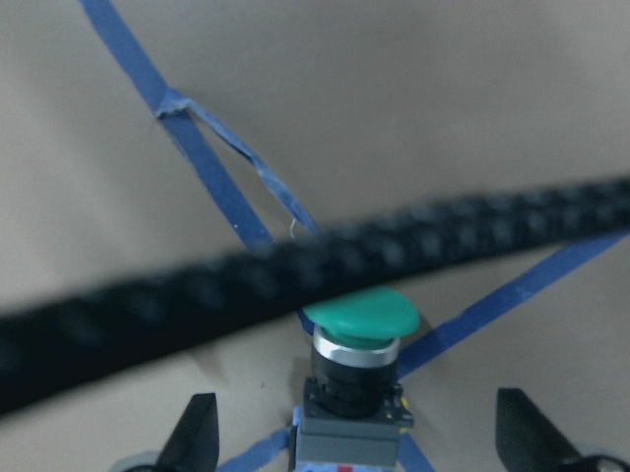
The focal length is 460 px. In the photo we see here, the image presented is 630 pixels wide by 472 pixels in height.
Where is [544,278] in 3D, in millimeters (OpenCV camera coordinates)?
(87, 16, 174)

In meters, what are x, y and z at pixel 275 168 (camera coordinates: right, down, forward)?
(-0.015, -0.025, 0.166)

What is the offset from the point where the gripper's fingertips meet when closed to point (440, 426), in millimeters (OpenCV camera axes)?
(37, 18, 22)

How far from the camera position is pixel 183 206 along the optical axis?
0.549 feet

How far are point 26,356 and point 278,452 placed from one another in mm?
99

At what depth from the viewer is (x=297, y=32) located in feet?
0.520

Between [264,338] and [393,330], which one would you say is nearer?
[393,330]

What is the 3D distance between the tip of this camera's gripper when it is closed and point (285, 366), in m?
0.031

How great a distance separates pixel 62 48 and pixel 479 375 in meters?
0.195

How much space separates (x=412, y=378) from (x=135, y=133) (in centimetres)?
13.9

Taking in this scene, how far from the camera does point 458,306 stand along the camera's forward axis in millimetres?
175

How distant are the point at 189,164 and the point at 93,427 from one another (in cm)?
11.1

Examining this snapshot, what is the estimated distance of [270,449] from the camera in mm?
183

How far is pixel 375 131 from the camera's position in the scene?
0.164 m

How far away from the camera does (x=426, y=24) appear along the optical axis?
0.159 metres

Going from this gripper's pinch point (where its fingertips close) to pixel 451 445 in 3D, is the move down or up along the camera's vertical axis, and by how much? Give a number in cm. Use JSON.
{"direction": "down", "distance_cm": 2.7}

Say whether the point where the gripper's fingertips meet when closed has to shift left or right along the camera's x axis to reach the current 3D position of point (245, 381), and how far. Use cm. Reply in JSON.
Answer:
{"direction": "left", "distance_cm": 4.1}

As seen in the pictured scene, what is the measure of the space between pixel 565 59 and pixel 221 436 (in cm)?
19.1

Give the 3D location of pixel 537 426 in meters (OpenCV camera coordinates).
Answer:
(0.057, 0.049, 0.119)

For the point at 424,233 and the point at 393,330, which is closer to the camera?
the point at 393,330

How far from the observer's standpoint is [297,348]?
177 millimetres

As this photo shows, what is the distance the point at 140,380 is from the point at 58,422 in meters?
0.037

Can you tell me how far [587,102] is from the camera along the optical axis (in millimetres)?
164

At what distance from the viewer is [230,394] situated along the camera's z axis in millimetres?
179

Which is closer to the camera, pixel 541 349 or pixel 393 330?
pixel 393 330
